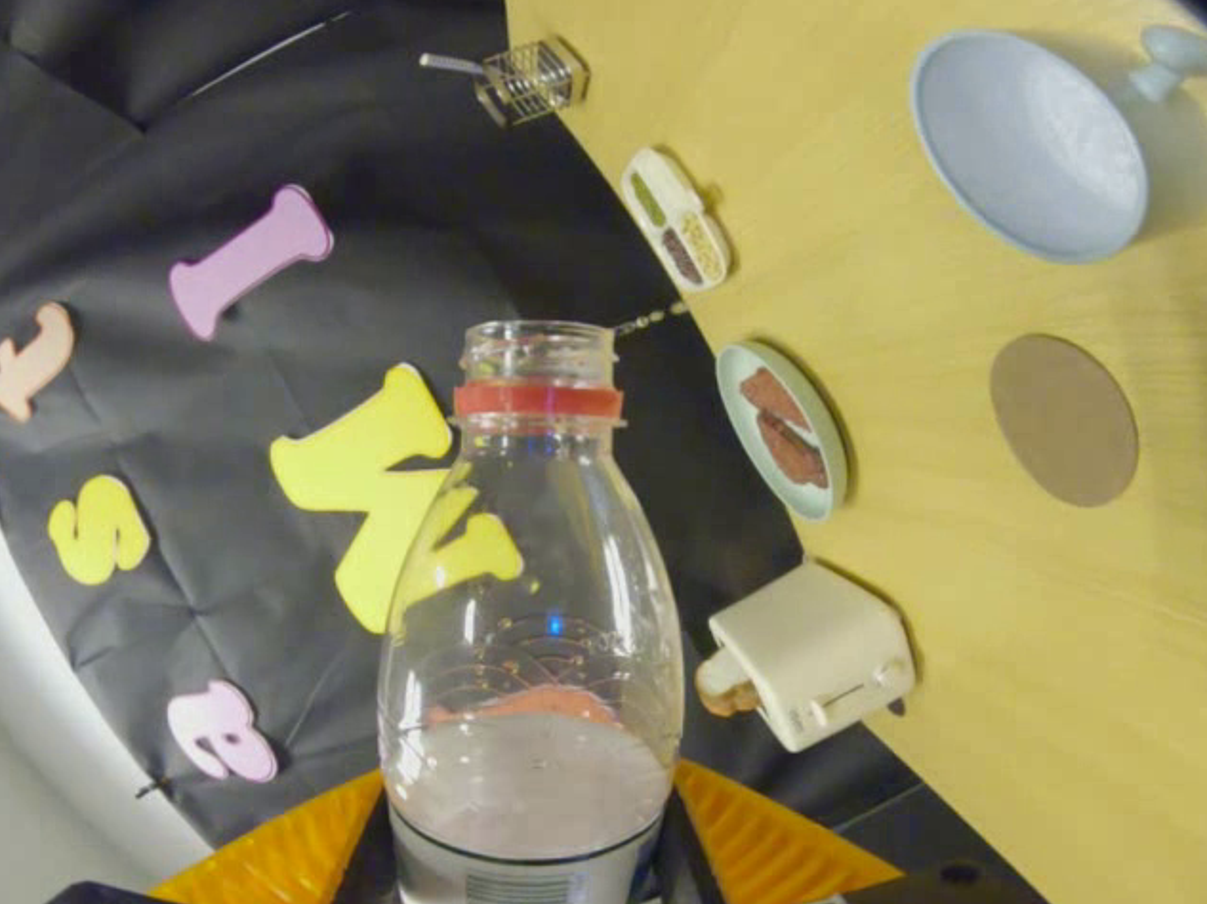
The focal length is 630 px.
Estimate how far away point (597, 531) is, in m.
0.10
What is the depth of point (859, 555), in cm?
60.6
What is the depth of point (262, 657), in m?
1.00
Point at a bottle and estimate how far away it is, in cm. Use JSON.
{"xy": [536, 658], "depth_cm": 9.9}
